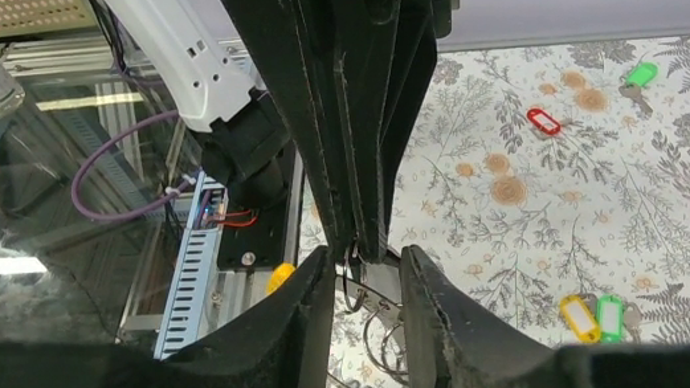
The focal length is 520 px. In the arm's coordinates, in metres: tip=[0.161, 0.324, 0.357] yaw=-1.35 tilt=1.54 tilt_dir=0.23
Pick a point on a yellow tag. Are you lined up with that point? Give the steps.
Yellow tag: at (580, 319)
Going straight down, the gripper lands at: (372, 271)
Offset right in the picture ≈ 0.162 m
Offset up in the picture ≈ 0.124 m, ignoring height (the point only appears below the landing spot because of the viewpoint)
Picture right, in the arm's axes = (cos(yaw), sin(yaw)) = (cos(-1.35), sin(-1.35)) = (0.219, -0.976)
Picture up, in the arm's axes = (-sin(yaw), cos(yaw)) = (0.976, 0.219)
Move = offset right × picture right + offset up × picture up = 0.162 × (0.219, -0.976) + 0.124 × (0.976, 0.219) = (0.157, -0.131) m
Target = tip + move = (0.161, 0.324) + (0.157, -0.131) = (0.318, 0.193) m
Length of the move = √(0.157² + (-0.131)²) = 0.204 m
Lined up (within 0.02 m)? 0.204 ≥ 0.02, so no
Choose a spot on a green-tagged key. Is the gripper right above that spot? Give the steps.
Green-tagged key: at (609, 306)
Going straight down, the gripper lands at: (372, 271)
Offset right in the picture ≈ 0.193 m
Offset up in the picture ≈ 0.137 m, ignoring height (the point only appears below the landing spot because of the viewpoint)
Picture right, in the arm's axes = (cos(yaw), sin(yaw)) = (cos(-1.35), sin(-1.35)) = (0.219, -0.976)
Picture up, in the arm's axes = (-sin(yaw), cos(yaw)) = (0.976, 0.219)
Move = offset right × picture right + offset up × picture up = 0.193 × (0.219, -0.976) + 0.137 × (0.976, 0.219) = (0.176, -0.158) m
Target = tip + move = (0.161, 0.324) + (0.176, -0.158) = (0.337, 0.166) m
Length of the move = √(0.176² + (-0.158)²) = 0.237 m
Lined up (within 0.02 m)? 0.237 ≥ 0.02, so no
